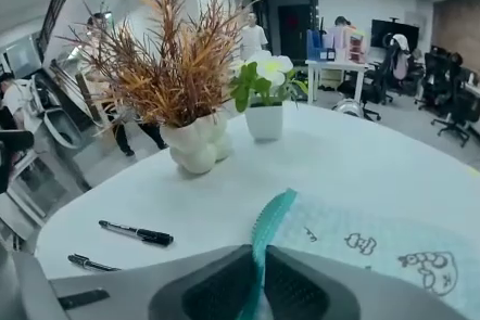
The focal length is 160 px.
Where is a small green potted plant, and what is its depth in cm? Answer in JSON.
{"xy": [264, 84], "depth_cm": 21.1}
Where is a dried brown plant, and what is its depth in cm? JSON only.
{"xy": [189, 79], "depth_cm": 16.3}
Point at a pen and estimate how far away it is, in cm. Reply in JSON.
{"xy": [146, 235], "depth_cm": 15.9}
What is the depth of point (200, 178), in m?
0.239
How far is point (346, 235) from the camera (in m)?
0.134
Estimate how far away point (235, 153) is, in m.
0.278
